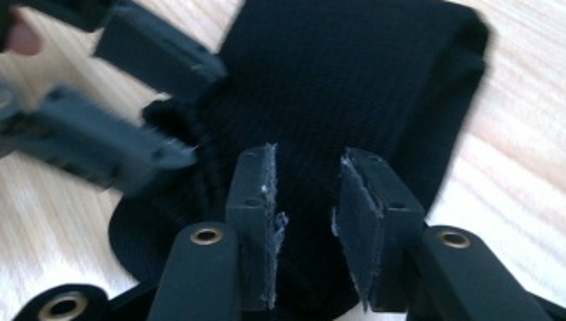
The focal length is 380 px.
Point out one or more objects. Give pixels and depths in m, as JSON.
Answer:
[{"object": "cloth", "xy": [344, 72], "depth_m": 0.115}]

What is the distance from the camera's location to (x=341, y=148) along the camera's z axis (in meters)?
0.106

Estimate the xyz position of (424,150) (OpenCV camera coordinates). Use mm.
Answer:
(42, -3, 112)

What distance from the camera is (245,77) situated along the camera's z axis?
0.125m

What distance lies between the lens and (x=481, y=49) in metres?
0.138

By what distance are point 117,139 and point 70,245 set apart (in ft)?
0.206

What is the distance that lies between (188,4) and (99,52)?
2.93 inches

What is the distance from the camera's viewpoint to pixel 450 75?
4.57 inches

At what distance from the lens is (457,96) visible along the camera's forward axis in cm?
12.4

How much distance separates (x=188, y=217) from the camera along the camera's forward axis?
0.102 metres

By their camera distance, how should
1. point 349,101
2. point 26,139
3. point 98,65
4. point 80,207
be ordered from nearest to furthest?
point 26,139 < point 349,101 < point 80,207 < point 98,65

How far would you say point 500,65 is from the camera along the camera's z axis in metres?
0.159

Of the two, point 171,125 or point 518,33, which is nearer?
point 171,125

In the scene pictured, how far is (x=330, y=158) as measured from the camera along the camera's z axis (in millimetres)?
106

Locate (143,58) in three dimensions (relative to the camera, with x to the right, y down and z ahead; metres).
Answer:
(-0.046, -0.034, 0.124)

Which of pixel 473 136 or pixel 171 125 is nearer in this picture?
pixel 171 125

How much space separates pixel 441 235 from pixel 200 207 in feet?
0.198

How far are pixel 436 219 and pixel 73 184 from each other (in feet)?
0.416
